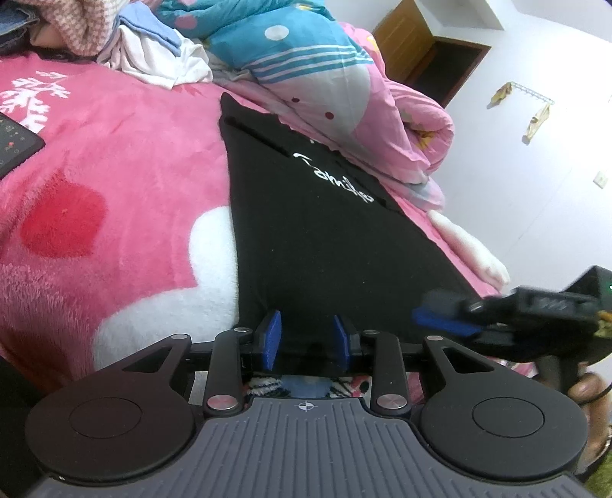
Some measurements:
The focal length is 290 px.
point (247, 47) depth from viewpoint (cm) = 54.4
depth at point (137, 366) (cm) = 7.2
range point (133, 258) to point (449, 56) (cm) = 306.1
